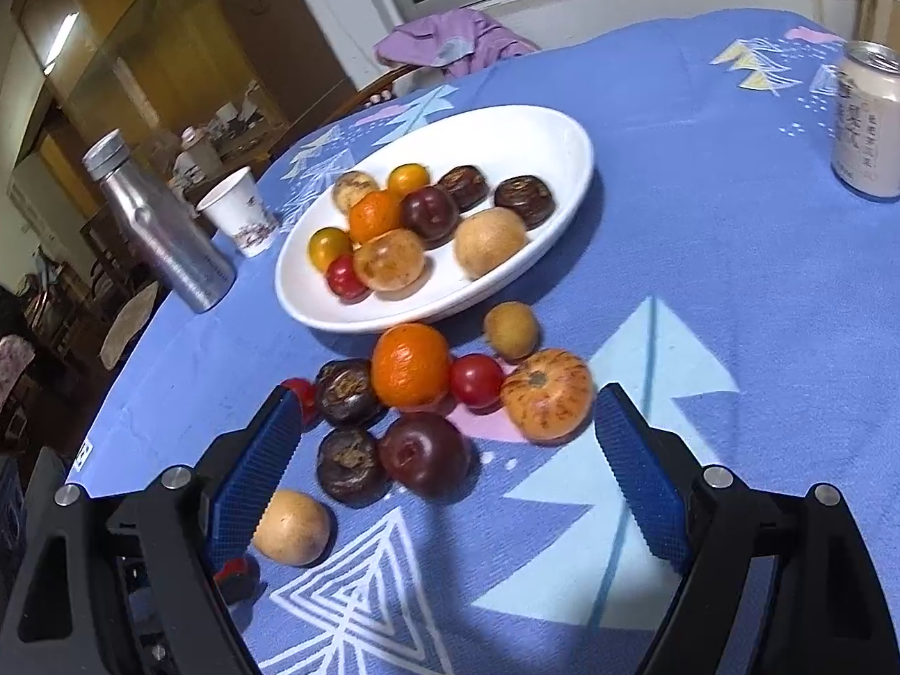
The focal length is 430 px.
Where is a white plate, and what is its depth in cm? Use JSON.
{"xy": [507, 141], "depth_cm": 35.8}
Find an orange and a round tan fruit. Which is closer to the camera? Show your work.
Orange: at (410, 364), depth ≈ 19.7 cm
Round tan fruit: at (487, 236), depth ≈ 23.6 cm
Depths: 19.7 < 23.6
Closer: orange
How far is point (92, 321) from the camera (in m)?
2.59
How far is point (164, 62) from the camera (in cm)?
132.1
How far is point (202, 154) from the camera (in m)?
1.21
